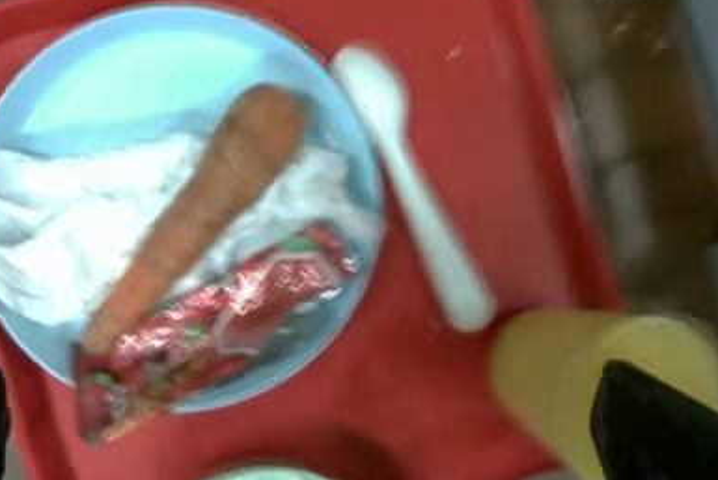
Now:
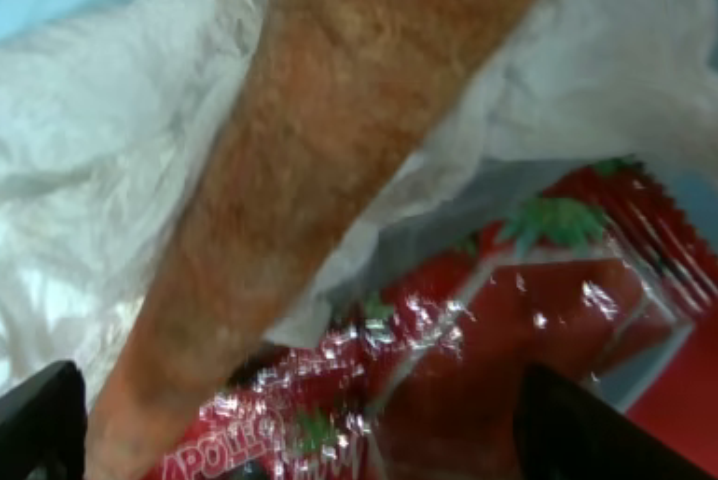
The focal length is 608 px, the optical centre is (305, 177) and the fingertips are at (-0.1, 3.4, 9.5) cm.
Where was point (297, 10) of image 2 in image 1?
[213, 153]
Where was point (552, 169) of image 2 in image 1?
[297, 221]
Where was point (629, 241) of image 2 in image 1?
[323, 251]
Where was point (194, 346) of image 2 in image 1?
[156, 268]
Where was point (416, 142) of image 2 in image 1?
[250, 204]
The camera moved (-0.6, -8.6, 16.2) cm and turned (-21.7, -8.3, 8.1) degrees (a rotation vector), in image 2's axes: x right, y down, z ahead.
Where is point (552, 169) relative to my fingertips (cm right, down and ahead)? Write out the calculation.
Same point in image 1: (297, 221)
Lens distortion: small
Without the rotation = (297, 221) rotated by (21.7, 8.3, -8.1) degrees = (378, -22)
Disparity in y = -22 - 169 = -191 px
Pixels from centre = -22 - 177 = -199 px
Depth = (focal length * move down - pixels from centre * move ahead) / disparity = (608 * (-8.6) - (-199) * 16.2) / (-191) = (-5228.8 - (-3223.8)) / (-191) = -2005 / (-191) = 10.5 cm
Right of the camera = (x - centre x) * depth / focal length = (552 - 305) * 10.5 / 608 = 4.3 cm
Down from the camera = (y - centre y) * depth / focal length = (169 - 177) * 10.5 / 608 = -0.1 cm
From the fingertips = (right, down, depth) - fingertips = (4.3, -0.1, 10.5) - (-0.1, 3.4, 9.5) = (4.4, -3.5, 1.0) cm
Between the fingers? no
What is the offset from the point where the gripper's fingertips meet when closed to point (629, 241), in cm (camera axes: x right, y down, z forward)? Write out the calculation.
Same point in image 1: (323, 251)
Lens distortion: small
Without the rotation = (323, 251) rotated by (21.7, 8.3, -8.1) degrees = (409, 6)
Disparity in y = 6 - 241 = -235 px
Pixels from centre = 6 - 177 = -171 px
Depth = (focal length * move down - pixels from centre * move ahead) / disparity = (608 * (-8.6) - (-171) * 16.2) / (-235) = (-5228.8 - (-2770.2)) / (-235) = -2458.6 / (-235) = 10.5 cm
Right of the camera = (x - centre x) * depth / focal length = (629 - 305) * 10.5 / 608 = 5.6 cm
Down from the camera = (y - centre y) * depth / focal length = (241 - 177) * 10.5 / 608 = 1.1 cm
From the fingertips = (right, down, depth) - fingertips = (5.6, 1.1, 10.5) - (-0.1, 3.4, 9.5) = (5.7, -2.3, 1.0) cm
Between the fingers? no
